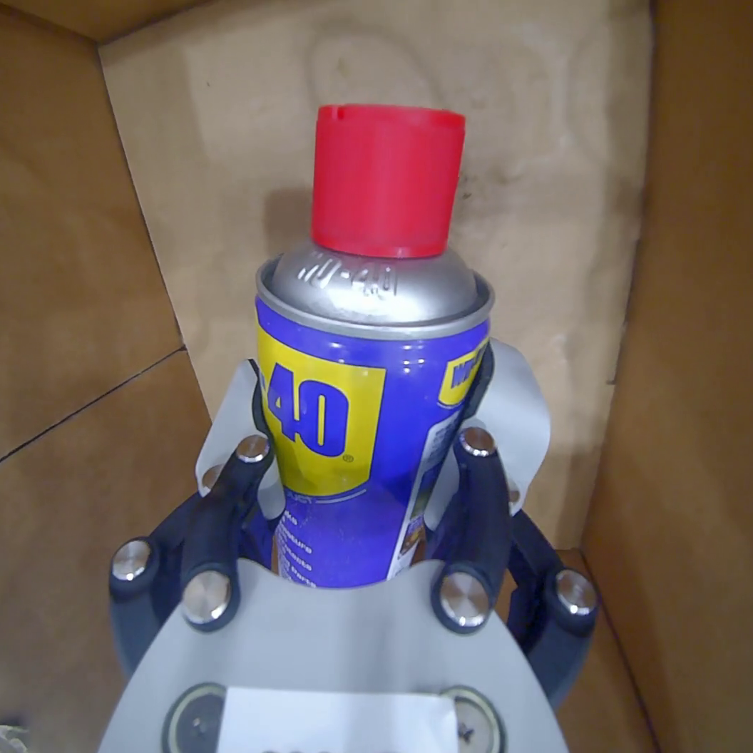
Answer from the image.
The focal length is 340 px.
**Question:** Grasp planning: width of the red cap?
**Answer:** 0.032 m.

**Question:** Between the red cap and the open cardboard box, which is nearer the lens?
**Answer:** The red cap.

